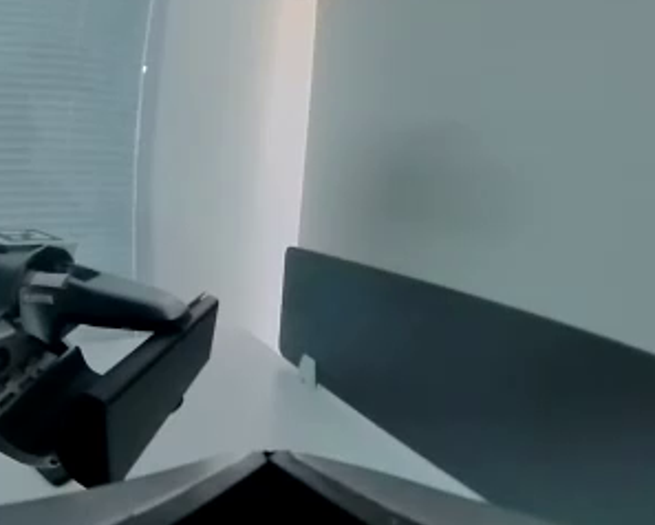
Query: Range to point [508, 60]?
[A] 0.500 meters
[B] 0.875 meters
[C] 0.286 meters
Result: A
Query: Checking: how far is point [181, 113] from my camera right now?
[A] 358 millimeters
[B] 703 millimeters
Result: B
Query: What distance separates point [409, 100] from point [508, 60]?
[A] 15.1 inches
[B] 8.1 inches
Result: B
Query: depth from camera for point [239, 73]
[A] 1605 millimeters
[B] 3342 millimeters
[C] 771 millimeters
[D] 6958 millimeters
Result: C
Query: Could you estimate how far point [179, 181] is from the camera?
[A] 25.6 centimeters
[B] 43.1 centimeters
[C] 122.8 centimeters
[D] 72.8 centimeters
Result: D
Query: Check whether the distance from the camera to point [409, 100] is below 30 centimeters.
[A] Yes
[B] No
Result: B
